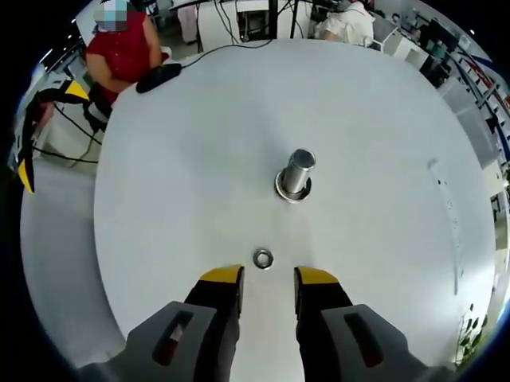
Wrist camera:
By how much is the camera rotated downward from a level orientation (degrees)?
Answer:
approximately 71°
